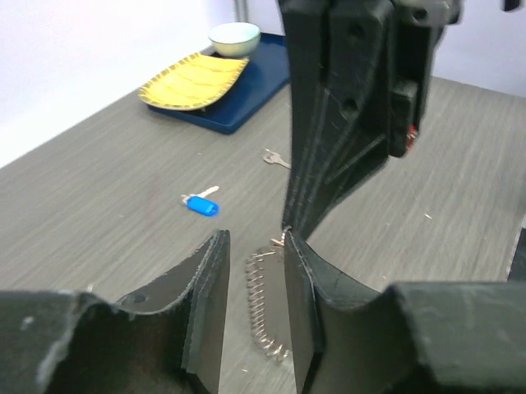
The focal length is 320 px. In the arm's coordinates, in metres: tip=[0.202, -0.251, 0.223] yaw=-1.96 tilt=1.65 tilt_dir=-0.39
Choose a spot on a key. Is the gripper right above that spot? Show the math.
Key: pixel (271, 158)
Spot straight below the gripper: (277, 373)
Error right in the picture ≈ 0.003 m
Error up in the picture ≈ 0.299 m
Picture right, in the arm's axes = (cos(yaw), sin(yaw)) = (cos(-1.96), sin(-1.96)) = (-0.379, -0.925)
Picture up, in the arm's axes = (-sin(yaw), cos(yaw)) = (0.925, -0.379)
Move = error right × picture right + error up × picture up = 0.003 × (-0.379, -0.925) + 0.299 × (0.925, -0.379) = (0.275, -0.116) m
New position = tip + move = (0.202, -0.251) + (0.275, -0.116) = (0.477, -0.367) m
Distance to move = √(0.275² + (-0.116)²) = 0.298 m
Lined up (within 0.02 m)? 0.298 ≥ 0.02, so no
